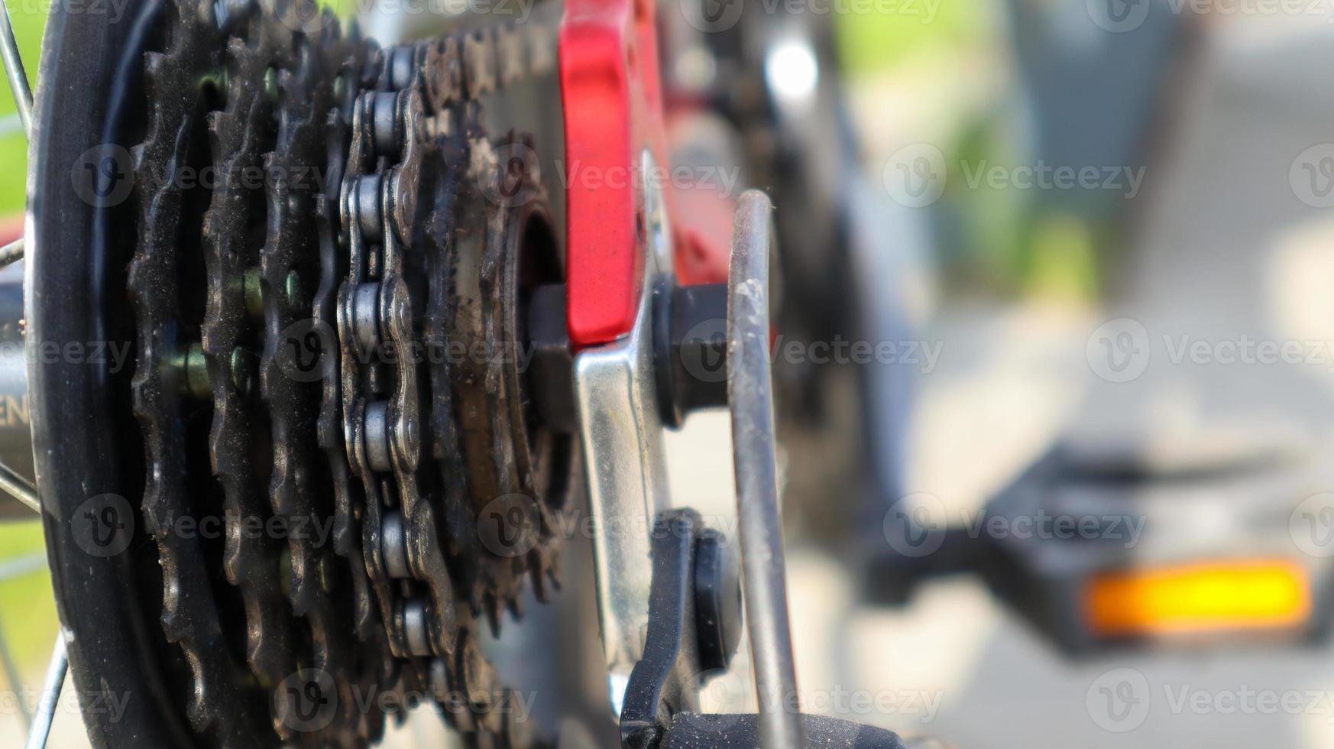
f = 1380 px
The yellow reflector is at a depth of twenty-seven centimetres.
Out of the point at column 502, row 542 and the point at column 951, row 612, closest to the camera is the point at column 502, row 542.
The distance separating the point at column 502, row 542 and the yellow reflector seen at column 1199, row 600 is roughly sixteen centimetres.
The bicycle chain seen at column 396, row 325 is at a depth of sixteen centimetres.
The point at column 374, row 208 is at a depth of seventeen centimetres.
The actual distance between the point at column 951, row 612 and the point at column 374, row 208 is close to twenty-five centimetres.
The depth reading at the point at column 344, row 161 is eighteen centimetres.
